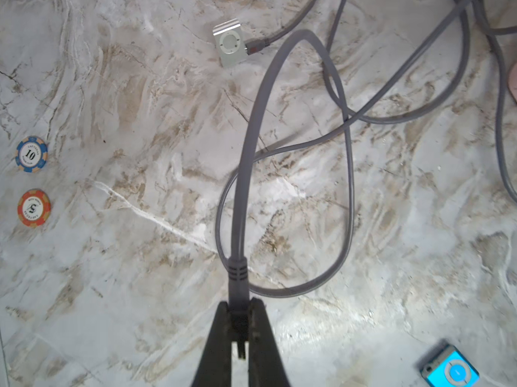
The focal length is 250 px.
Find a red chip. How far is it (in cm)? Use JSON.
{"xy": [33, 208], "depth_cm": 29.4}
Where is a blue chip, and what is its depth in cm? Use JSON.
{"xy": [30, 158], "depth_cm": 30.0}
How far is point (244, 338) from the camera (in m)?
0.086
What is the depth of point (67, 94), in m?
0.303
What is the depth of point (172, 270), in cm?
27.4
